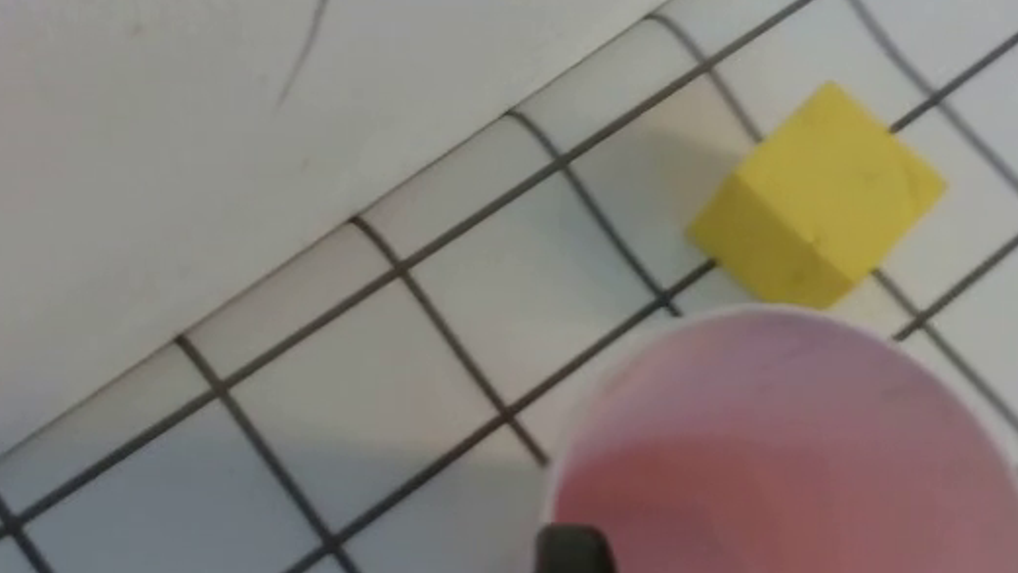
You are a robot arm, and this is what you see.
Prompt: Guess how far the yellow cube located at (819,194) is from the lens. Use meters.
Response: Roughly 0.254 meters.

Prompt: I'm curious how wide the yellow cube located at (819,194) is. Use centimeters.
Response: Roughly 4.6 centimeters.

